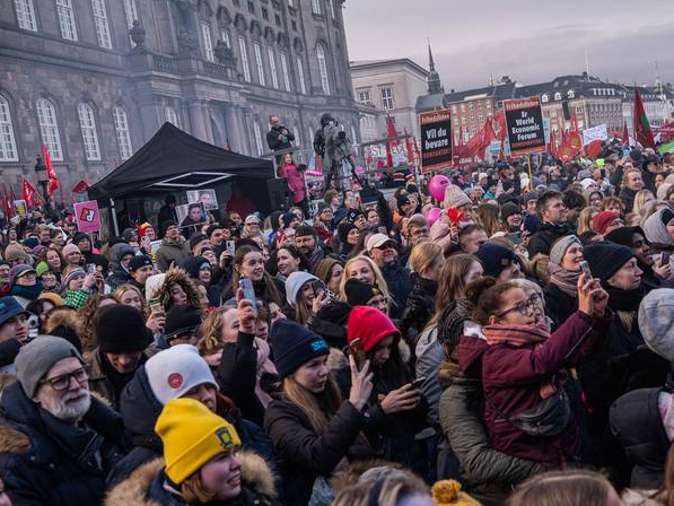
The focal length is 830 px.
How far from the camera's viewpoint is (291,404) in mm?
4107

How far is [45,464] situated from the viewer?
12.6 feet

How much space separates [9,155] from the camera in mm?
32270

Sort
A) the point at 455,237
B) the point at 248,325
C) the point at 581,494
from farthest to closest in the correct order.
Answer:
the point at 455,237, the point at 248,325, the point at 581,494

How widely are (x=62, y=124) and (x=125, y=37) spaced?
8349 millimetres

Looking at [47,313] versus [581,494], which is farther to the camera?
[47,313]

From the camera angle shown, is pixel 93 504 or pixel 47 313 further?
pixel 47 313

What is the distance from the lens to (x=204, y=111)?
4529cm

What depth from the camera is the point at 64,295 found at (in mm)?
9691

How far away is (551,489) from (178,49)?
149 feet

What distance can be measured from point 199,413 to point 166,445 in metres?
0.16

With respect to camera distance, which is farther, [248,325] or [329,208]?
[329,208]

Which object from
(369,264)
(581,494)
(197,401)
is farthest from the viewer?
(369,264)

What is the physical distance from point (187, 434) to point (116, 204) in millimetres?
18401

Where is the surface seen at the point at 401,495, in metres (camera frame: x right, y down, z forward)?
(0.18, 0.68, 2.30)

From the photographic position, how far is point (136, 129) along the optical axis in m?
40.7

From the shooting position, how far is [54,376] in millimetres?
3995

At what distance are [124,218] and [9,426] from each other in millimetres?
17690

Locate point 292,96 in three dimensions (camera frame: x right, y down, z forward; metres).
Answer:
(-3.15, -11.78, 64.21)

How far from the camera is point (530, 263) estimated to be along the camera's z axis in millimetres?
6650

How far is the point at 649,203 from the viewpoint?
8.21m

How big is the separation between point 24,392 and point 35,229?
15.1m

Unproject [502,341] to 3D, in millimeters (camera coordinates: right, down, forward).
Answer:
(710, 379, 3489)
